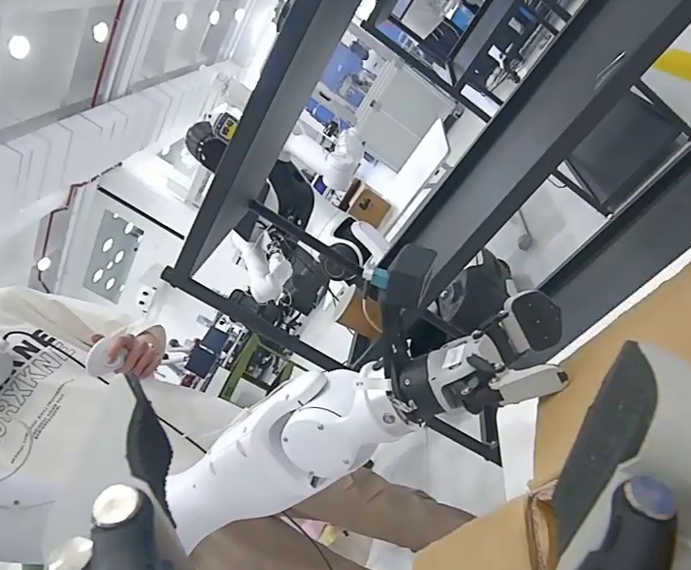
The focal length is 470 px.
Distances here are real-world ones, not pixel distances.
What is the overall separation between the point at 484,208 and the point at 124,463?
611mm

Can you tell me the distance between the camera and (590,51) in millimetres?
617

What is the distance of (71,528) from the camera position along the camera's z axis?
0.269 feet

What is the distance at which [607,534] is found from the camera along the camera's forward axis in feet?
0.205

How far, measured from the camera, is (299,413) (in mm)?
451

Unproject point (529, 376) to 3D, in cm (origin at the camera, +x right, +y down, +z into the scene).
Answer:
(13.3, 6.9, 33.3)

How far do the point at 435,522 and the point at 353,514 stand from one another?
194mm

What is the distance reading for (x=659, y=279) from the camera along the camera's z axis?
1.598 ft

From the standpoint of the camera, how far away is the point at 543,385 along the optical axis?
324 mm

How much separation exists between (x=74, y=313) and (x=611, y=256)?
103.0cm

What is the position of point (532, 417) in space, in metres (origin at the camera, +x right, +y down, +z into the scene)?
(0.216, 0.159, 0.529)

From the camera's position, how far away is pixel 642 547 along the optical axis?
0.060 m

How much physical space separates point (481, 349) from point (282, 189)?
1.148 meters

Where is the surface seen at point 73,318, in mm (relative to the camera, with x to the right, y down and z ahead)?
(-510, 66, 911)

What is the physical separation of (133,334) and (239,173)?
422 mm

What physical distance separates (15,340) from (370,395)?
2.326 feet

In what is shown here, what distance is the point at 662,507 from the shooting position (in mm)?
63

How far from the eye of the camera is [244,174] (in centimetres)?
67.3
